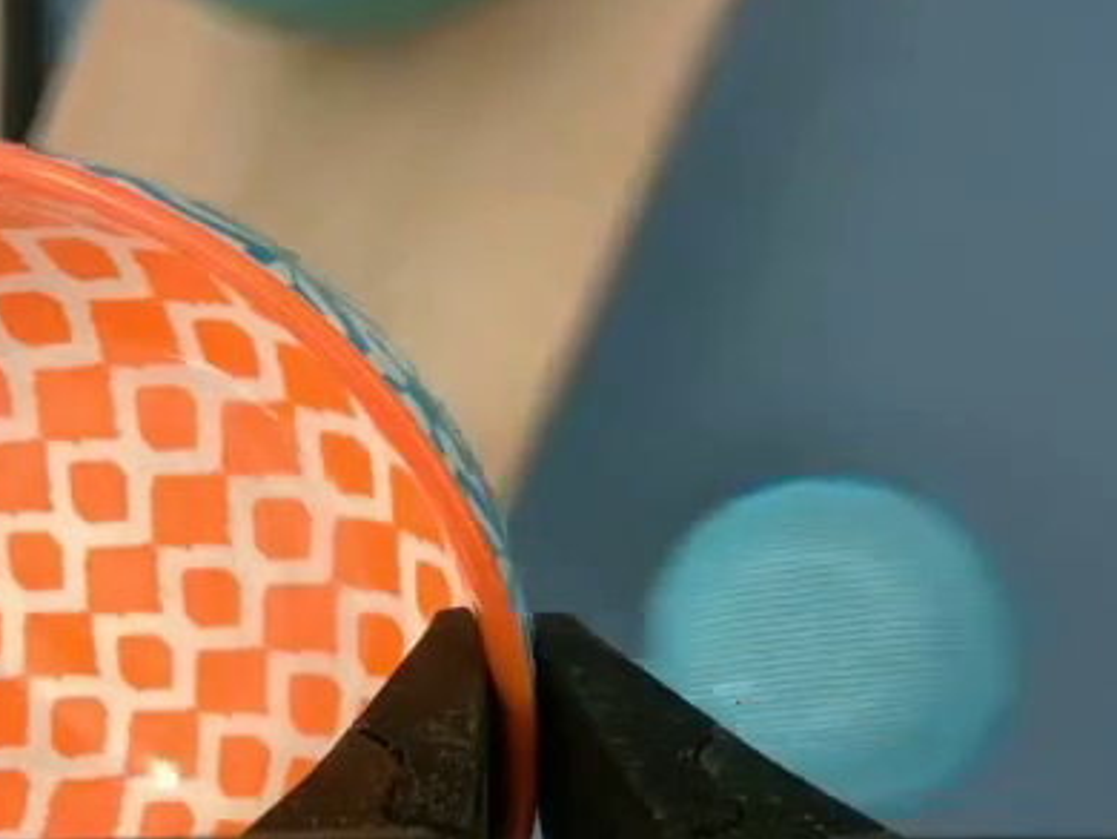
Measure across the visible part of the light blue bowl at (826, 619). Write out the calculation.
Actual size ≈ 12.5 cm
Edge pixels: (692, 532), (995, 722)
Apparent size = √((995 − 692)² + (722 − 532)²) = 358 px
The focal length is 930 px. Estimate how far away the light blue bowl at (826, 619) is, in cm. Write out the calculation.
Depth = focal length × actual size / apparent size = 930 × 12.5 / 358 = 32.5 cm
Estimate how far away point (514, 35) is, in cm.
26.9
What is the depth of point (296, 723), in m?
0.147
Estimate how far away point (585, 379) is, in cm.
42.8
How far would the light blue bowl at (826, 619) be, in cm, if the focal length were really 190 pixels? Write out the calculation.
Depth = focal length × actual size / apparent size = 190 × 12.5 / 358 = 6.6 cm
